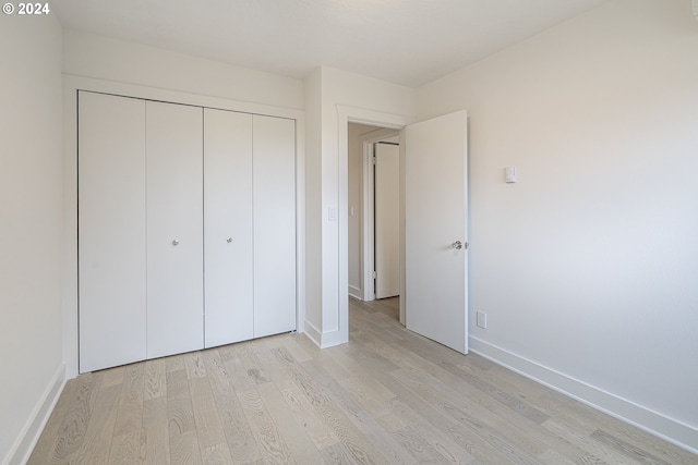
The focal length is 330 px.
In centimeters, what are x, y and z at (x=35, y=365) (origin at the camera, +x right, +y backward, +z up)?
(-164, -171, -70)

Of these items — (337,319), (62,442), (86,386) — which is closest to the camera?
(62,442)

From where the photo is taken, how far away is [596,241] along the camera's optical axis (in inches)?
77.3

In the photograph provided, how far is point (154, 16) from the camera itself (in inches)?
80.6

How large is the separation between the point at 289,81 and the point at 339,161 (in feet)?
3.02

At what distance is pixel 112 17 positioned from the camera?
2053 mm

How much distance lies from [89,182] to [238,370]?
168cm

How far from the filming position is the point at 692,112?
1.61 m

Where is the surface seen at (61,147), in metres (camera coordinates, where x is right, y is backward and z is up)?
(-1.89, -2.15, 0.56)

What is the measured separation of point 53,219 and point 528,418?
3065 millimetres

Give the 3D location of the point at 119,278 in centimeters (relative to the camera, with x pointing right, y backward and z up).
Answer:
(-167, -238, -33)

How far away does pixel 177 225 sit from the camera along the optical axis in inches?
101

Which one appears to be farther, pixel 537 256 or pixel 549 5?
pixel 537 256

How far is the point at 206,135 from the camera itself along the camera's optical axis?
8.66 feet

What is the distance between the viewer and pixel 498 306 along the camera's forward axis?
2541 millimetres

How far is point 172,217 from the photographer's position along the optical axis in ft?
8.34

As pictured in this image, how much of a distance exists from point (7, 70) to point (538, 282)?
312cm

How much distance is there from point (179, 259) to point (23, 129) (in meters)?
1.26

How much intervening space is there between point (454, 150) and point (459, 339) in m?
1.56

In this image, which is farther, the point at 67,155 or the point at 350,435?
the point at 67,155

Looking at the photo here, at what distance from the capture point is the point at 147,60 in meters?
2.43

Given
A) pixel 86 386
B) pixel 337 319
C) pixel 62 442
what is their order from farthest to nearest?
pixel 337 319, pixel 86 386, pixel 62 442
